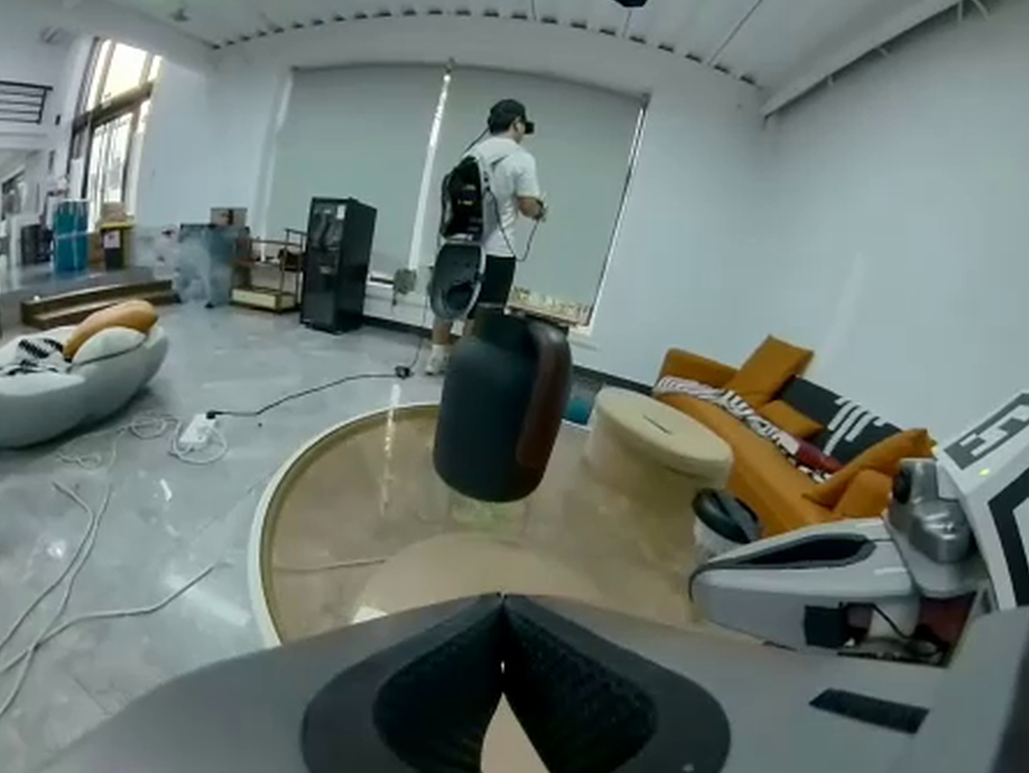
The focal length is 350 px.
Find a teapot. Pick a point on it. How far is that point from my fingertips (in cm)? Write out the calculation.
Where the fingertips would meet: at (516, 588), depth ~ 11.0 cm
Teapot: at (500, 406), depth ~ 31.4 cm
Ahead = object depth - fingertip depth = 31.4 - 11.0 = 20.4 cm
Right of the fingertips ~ -0.1 cm
Down from the fingertips ~ -7.4 cm
Straight-line distance = sqrt(ahead**2 + right**2 + down**2) = sqrt(20.4**2 + (-0.1)**2 + (-7.4)**2) = 21.7 cm
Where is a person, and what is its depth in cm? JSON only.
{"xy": [493, 216], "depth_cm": 171.9}
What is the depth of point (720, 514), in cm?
33.7
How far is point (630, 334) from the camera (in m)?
2.912
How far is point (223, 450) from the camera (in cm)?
102.4
